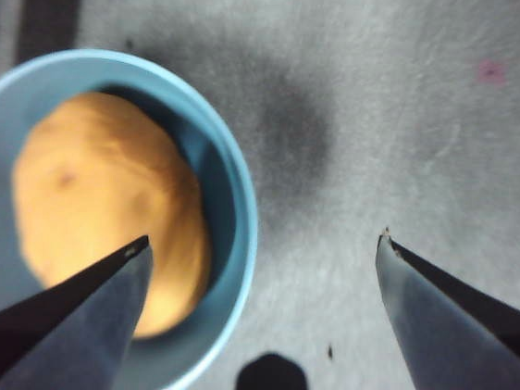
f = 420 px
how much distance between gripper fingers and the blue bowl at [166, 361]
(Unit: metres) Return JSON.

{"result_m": 0.059}

